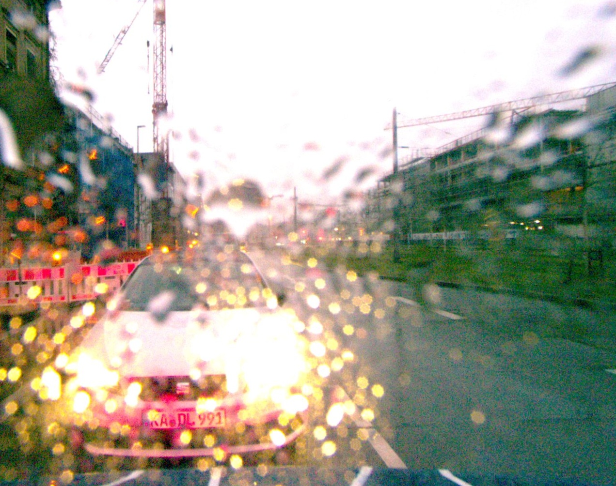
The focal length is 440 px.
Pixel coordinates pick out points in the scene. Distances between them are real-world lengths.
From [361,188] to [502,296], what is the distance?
2275cm

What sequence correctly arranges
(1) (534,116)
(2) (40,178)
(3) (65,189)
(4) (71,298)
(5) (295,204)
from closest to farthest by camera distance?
(4) (71,298) < (2) (40,178) < (3) (65,189) < (5) (295,204) < (1) (534,116)

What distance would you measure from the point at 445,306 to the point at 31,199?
62.2 ft

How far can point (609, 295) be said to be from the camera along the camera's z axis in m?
13.1

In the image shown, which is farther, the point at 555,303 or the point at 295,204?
the point at 295,204

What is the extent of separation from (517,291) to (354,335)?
713 cm

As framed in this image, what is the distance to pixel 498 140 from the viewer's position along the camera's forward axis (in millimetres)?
83076

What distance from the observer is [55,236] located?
22.0 meters

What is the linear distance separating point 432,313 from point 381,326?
70.2 inches

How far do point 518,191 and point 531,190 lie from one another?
19.7ft

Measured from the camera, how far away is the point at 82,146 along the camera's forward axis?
22.3 meters

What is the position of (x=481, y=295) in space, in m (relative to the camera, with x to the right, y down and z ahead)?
(4.19, 1.35, 12.40)

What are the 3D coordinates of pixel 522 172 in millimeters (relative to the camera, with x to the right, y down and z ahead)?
(31969, -11075, 77602)

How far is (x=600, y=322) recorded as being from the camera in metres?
9.03

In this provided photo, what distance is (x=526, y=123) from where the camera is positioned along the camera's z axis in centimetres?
7679

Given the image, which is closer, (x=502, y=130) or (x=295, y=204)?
(x=295, y=204)

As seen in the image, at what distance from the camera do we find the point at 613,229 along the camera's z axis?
5841 cm

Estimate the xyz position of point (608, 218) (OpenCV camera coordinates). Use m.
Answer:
(34.86, -2.92, 61.96)

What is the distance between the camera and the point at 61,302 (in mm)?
9947

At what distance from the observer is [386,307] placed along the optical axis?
10.6 metres

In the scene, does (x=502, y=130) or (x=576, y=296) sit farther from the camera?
(x=502, y=130)

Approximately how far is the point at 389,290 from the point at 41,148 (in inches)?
740

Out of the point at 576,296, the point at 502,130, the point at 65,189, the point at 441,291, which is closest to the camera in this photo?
the point at 576,296
